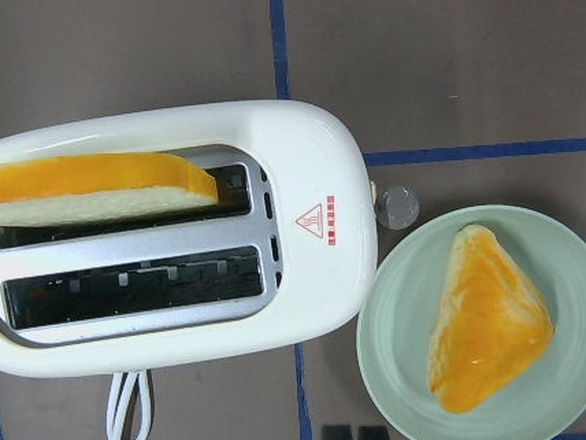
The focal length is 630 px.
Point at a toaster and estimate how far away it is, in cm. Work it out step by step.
Location: (266, 269)
Edges: (139, 112), (174, 363)
Apparent size = √((174 − 139)² + (363 − 112)²) = 253 px
Actual size ≈ 13.1 cm
Distance from the camera = focal length × actual size / apparent size = 630 × 13.1 / 253 = 32.6 cm
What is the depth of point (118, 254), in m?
0.325
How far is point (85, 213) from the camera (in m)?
0.304
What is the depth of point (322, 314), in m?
0.327
